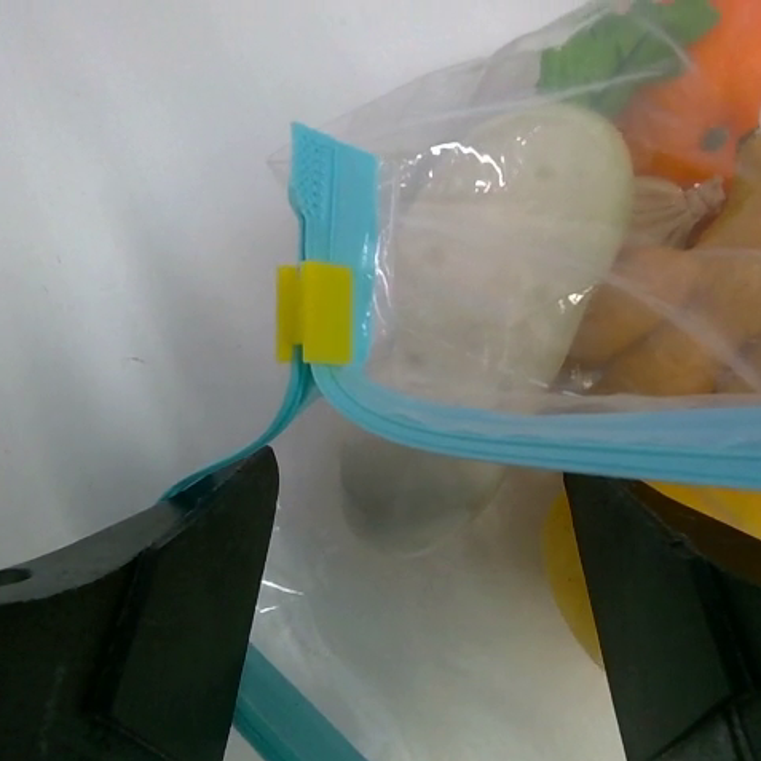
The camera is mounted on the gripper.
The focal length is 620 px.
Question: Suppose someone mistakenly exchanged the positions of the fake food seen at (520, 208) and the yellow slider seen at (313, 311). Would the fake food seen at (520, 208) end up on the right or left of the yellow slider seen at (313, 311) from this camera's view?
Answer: left

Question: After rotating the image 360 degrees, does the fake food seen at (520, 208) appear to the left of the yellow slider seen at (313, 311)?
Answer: no

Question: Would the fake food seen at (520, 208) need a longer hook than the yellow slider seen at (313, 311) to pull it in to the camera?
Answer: yes

